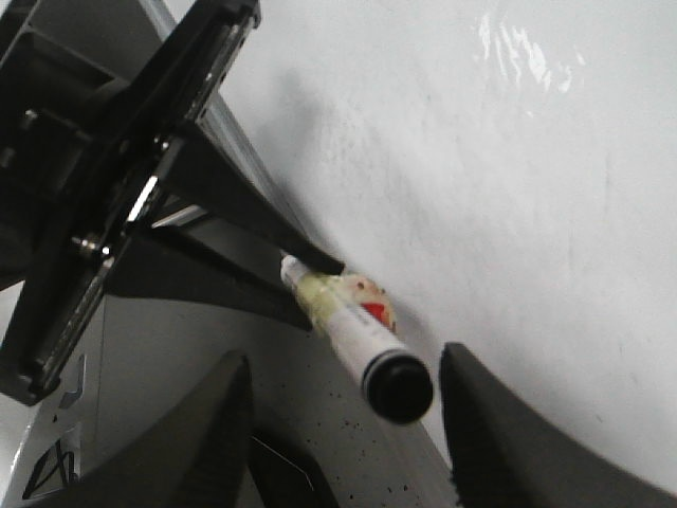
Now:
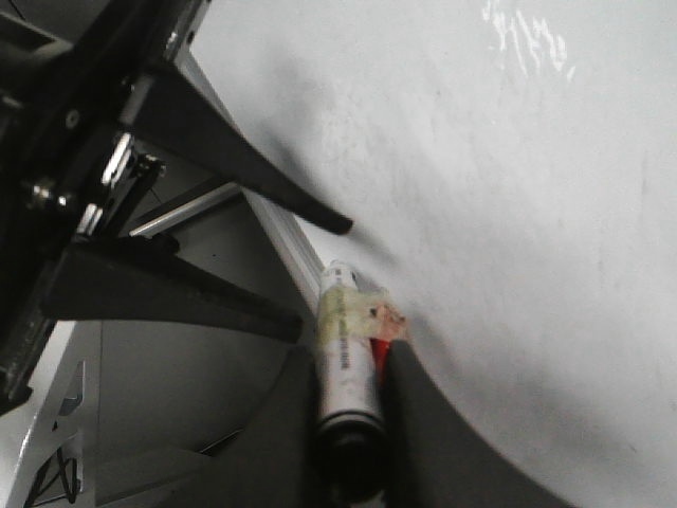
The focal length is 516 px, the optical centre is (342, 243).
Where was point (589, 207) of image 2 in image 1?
[562, 200]
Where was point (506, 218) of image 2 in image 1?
[488, 211]
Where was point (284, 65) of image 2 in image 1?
[287, 71]
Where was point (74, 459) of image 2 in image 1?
[72, 453]
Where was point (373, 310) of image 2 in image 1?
[361, 284]
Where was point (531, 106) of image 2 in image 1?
[511, 109]
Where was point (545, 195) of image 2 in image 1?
[523, 189]
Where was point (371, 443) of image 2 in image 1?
moved
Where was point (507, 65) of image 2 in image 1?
[490, 72]
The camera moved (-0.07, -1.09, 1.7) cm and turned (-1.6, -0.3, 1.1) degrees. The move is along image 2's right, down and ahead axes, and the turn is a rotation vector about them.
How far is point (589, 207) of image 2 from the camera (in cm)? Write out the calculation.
Same point in image 1: (562, 200)
Lens distortion: small
Without the rotation = (562, 200) rotated by (1.6, 0.3, -1.1) degrees = (565, 181)
Disparity in y = 181 − 207 = -26 px
Pixels from centre = 181 − 243 = -62 px
Depth = (focal length × move down − pixels from centre × move ahead) ÷ disparity = (516 × (-1.09) − (-62) × 1.7) ÷ (-26) = (-562.44 − (-105.4)) ÷ (-26) = -457.04 ÷ (-26) = 17.6 cm
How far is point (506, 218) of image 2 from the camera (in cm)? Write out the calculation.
Same point in image 1: (488, 211)
Lens distortion: small
Without the rotation = (488, 211) rotated by (1.6, 0.3, -1.1) degrees = (490, 194)
Disparity in y = 194 − 218 = -24 px
Pixels from centre = 194 − 243 = -49 px
Depth = (focal length × move down − pixels from centre × move ahead) ÷ disparity = (516 × (-1.09) − (-49) × 1.7) ÷ (-24) = (-562.44 − (-83.3)) ÷ (-24) = -479.14 ÷ (-24) = 20.0 cm
